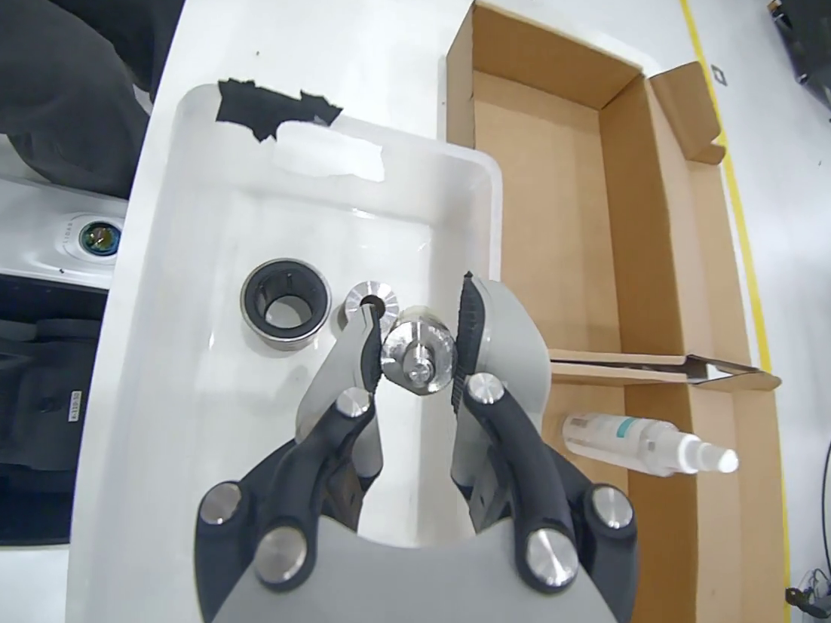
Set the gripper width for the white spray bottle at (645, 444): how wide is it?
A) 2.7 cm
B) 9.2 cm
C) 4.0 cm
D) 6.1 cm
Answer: C
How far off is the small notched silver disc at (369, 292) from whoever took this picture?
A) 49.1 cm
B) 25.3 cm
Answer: B
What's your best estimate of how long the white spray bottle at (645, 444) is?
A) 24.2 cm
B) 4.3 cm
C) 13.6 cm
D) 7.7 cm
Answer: C
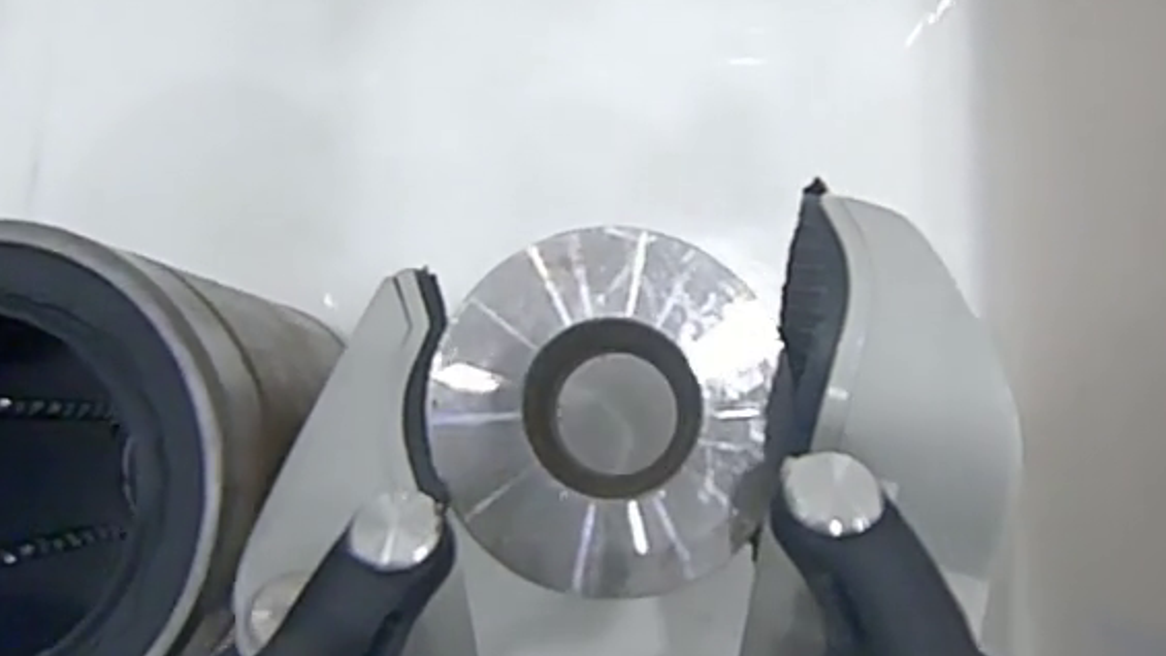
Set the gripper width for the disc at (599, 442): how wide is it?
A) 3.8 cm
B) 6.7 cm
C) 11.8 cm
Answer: A
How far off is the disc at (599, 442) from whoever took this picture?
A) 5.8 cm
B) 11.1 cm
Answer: B
